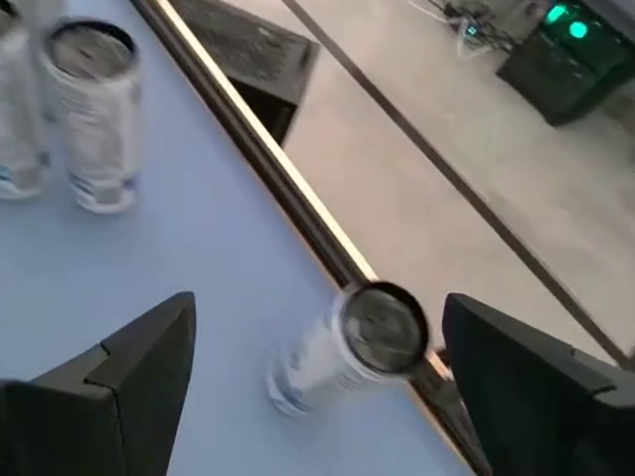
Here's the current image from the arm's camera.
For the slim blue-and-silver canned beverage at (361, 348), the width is 4.7 cm.
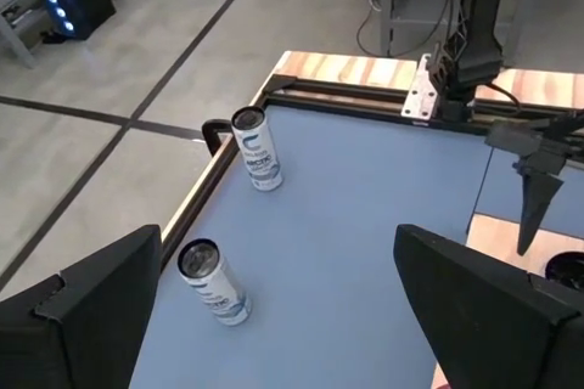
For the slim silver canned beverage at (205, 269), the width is 4.7 cm.
